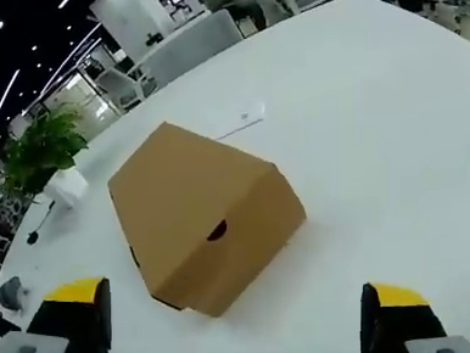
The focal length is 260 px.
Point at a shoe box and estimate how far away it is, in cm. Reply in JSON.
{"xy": [201, 208], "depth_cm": 23.4}
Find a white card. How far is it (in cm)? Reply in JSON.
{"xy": [241, 117], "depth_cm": 50.1}
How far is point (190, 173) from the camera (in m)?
0.288
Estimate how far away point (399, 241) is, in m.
0.190
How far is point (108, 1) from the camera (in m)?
4.142
